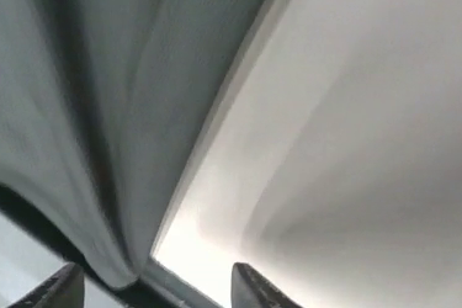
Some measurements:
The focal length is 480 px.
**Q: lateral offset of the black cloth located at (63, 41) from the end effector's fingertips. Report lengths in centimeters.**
Left by 2.7 centimeters.

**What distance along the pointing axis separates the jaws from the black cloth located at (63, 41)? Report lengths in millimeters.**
49 millimeters.

